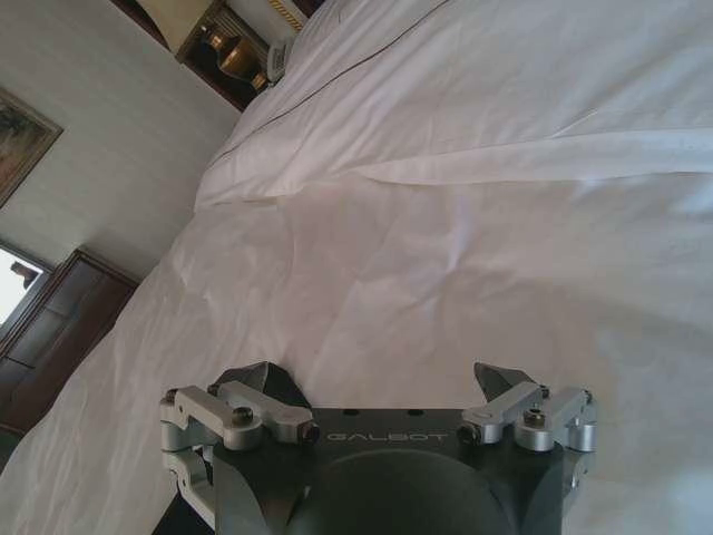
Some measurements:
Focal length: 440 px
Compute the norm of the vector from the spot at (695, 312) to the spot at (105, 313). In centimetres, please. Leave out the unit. 315.5
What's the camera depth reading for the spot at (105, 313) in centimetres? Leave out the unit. 281.4
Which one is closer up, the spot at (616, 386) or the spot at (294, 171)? spot at (616, 386)
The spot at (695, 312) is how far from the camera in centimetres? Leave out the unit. 20.9
